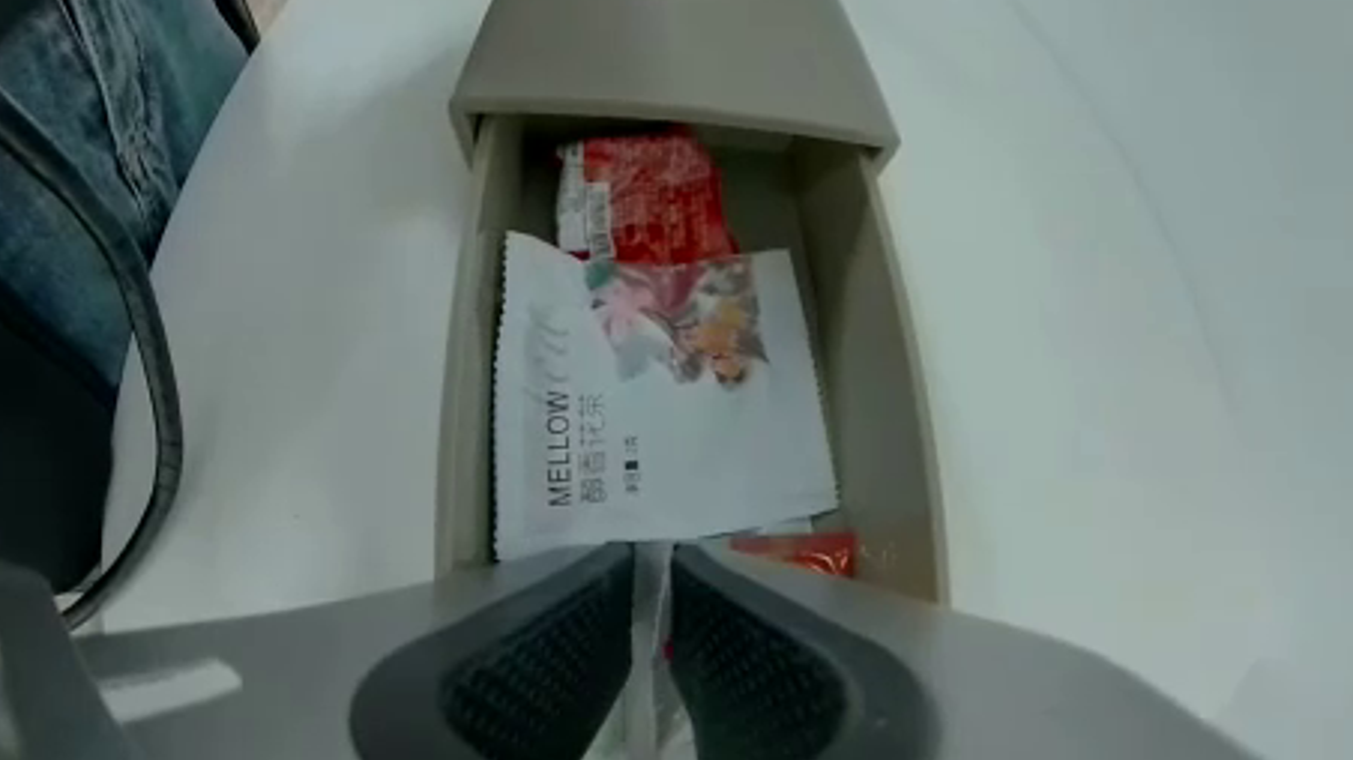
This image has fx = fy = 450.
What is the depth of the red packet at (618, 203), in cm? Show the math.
True size ~ 5.6 cm
Opposite edges: (554, 212), (720, 190)
Size in pixels = sqrt((720 - 554)**2 + (212 - 190)**2) = 167 px
Distance from the camera = focal length * true size / size in pixels = 450 * 5.6 / 167 = 15.1 cm
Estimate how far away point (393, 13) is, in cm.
20.6
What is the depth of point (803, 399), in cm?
13.3
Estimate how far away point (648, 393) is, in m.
0.118
